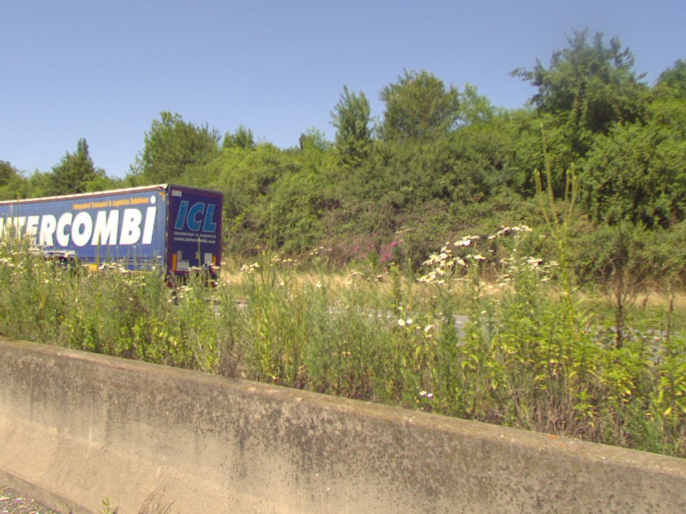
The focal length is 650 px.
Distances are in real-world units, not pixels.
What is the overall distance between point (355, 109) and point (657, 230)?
18.0 metres

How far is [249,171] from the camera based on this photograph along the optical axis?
38.2 m

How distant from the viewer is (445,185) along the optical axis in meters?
28.8

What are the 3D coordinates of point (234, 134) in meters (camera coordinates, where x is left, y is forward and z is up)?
(8.50, 49.23, 9.28)

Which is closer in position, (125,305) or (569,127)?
(125,305)

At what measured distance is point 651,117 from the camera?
2698 cm

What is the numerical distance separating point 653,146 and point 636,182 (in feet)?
5.80

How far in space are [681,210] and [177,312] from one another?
23259mm

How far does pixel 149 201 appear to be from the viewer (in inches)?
852

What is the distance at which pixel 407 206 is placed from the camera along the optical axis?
29.6m

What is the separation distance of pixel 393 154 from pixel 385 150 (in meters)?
0.60

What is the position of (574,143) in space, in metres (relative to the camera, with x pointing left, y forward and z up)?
(-9.08, 26.71, 4.43)

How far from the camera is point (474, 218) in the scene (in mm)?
28020

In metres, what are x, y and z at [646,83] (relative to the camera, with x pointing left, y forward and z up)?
(-12.17, 27.46, 6.88)

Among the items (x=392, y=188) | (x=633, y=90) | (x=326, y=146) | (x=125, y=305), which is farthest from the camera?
(x=326, y=146)

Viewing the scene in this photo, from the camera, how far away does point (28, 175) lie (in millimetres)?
56141

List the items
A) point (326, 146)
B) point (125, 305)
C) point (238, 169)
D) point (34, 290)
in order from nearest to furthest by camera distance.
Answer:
point (125, 305), point (34, 290), point (326, 146), point (238, 169)

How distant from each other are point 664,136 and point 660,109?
4.34ft

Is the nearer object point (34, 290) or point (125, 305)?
point (125, 305)

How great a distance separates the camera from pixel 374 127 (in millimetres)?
35955

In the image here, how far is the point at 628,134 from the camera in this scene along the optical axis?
2483 cm

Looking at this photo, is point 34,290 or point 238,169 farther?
point 238,169

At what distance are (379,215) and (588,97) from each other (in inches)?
379
